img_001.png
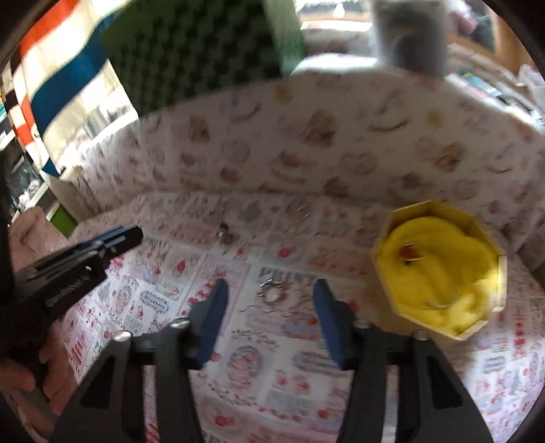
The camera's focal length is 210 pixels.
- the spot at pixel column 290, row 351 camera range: 5 in.
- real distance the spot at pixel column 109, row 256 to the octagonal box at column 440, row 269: 10 in.
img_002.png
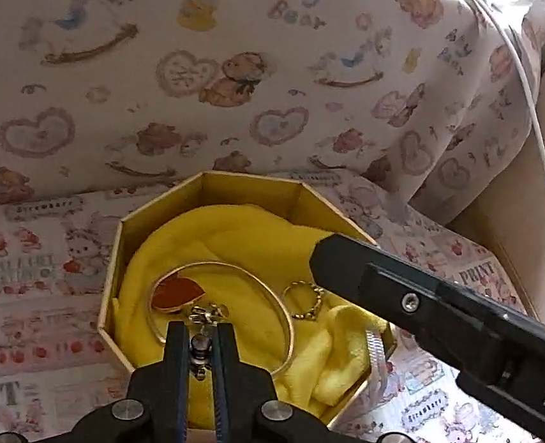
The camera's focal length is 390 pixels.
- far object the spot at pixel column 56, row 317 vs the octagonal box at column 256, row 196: The octagonal box at column 256, row 196.
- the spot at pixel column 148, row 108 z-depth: 7 in.
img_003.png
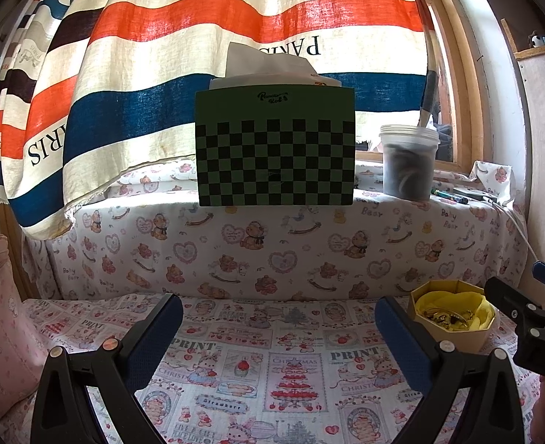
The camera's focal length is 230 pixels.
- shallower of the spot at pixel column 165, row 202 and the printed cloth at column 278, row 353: The printed cloth at column 278, row 353.
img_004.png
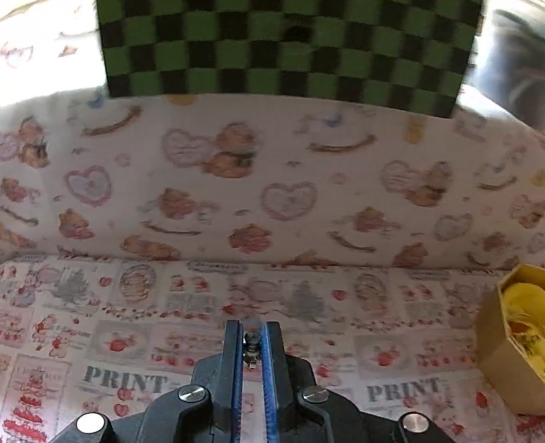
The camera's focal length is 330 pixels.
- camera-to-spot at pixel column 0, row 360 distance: 6 in.
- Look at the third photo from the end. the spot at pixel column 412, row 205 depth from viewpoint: 15 in.
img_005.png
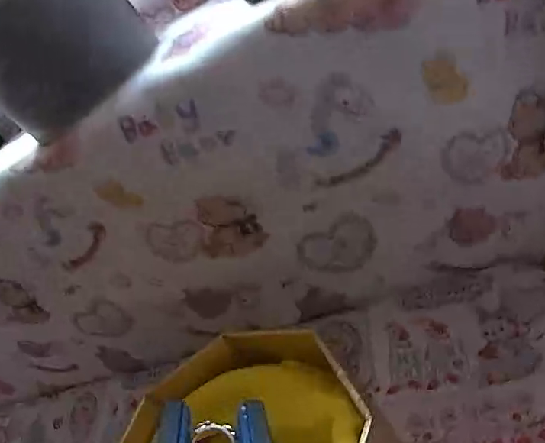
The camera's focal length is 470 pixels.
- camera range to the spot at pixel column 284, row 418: 7 in.
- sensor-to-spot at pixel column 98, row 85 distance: 7 in.
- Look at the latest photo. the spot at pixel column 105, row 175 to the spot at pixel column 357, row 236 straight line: 4 in.
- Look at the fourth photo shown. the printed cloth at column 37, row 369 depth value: 6 in.
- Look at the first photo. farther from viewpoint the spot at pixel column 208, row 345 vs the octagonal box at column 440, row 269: The octagonal box at column 440, row 269.
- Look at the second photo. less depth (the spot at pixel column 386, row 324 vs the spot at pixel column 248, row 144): The spot at pixel column 386, row 324.
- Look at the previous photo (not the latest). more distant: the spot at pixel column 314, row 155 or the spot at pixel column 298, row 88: The spot at pixel column 314, row 155.
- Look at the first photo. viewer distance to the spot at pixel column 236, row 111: 7 in.
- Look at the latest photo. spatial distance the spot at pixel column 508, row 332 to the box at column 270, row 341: 4 in.
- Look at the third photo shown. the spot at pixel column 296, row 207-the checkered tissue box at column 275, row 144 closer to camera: The checkered tissue box at column 275, row 144.
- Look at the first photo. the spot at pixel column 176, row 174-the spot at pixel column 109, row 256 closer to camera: The spot at pixel column 109, row 256.
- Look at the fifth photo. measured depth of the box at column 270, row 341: 7 in.
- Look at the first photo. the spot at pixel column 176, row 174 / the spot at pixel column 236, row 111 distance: 6 in.
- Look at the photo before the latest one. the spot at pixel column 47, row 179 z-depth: 7 in.
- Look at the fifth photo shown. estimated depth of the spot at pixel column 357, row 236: 8 in.
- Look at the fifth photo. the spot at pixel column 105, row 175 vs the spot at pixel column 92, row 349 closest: The spot at pixel column 105, row 175.
